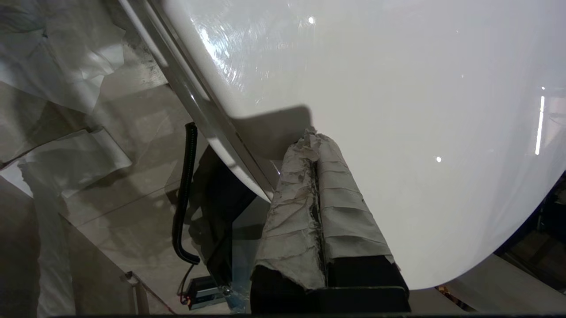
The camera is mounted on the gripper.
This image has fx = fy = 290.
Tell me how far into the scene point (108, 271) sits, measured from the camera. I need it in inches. 26.7 in.
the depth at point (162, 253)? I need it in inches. 30.5 in.
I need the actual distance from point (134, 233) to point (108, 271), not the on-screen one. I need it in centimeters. 10.2 cm.
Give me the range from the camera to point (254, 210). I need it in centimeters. 53.4 cm.
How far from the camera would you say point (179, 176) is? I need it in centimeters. 69.3 cm.
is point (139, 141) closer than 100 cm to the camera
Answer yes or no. Yes.
